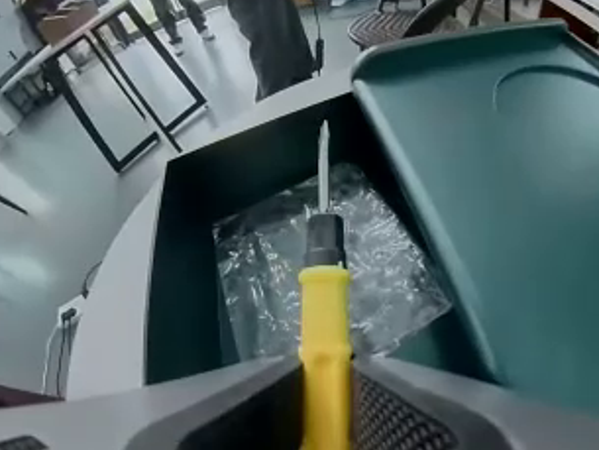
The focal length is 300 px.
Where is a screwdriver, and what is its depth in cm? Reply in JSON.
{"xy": [323, 380], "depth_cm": 9.0}
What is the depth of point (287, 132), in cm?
16.2
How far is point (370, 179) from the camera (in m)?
0.181
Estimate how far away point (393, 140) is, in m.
0.117
